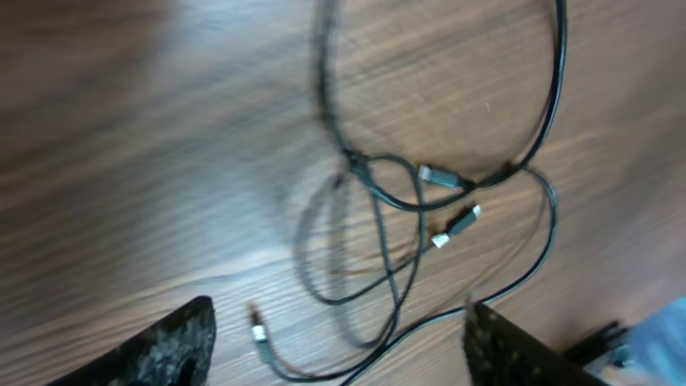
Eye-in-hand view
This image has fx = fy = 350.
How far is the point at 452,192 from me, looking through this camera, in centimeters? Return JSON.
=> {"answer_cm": 24.2}
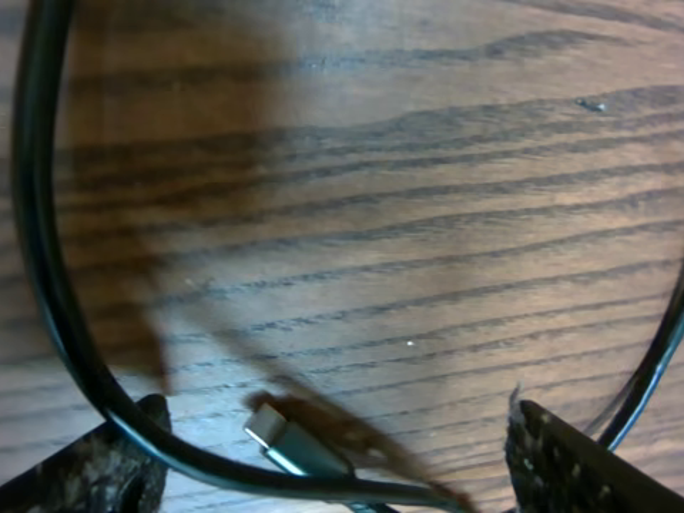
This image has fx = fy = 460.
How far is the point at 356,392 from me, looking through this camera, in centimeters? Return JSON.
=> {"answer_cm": 11.8}
